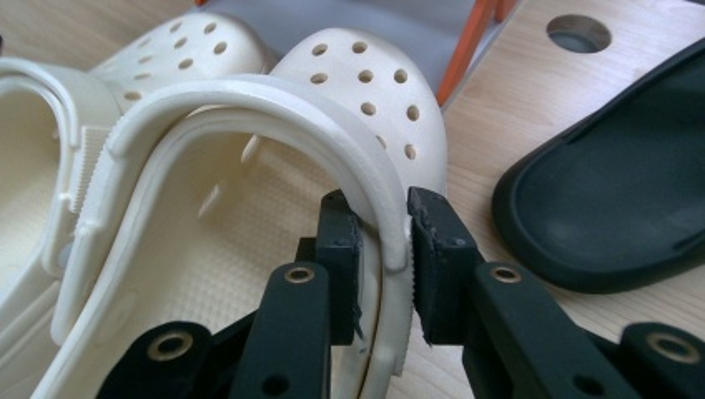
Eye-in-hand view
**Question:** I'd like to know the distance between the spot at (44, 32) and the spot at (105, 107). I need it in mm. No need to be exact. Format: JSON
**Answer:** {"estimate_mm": 276}

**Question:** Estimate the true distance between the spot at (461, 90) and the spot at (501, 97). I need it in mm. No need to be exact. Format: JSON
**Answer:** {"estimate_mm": 29}

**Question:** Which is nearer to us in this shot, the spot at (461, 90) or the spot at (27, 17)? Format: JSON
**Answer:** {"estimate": "spot at (461, 90)"}

